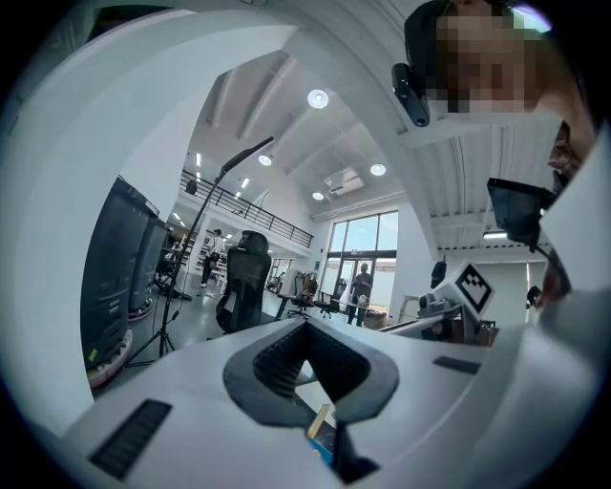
depth from camera for the point at x=310, y=177
Use m. Answer: Roughly 6.41 m
What's the depth of the point at x=373, y=125 in this frame? Use m. Answer: Roughly 1.07 m
Let me know whether the point at x=316, y=264 is farther from the camera than 4 m. Answer: Yes
How much deeper does the point at x=287, y=165 sit in the image than the point at x=254, y=292? Use m. Answer: Roughly 5.09 m
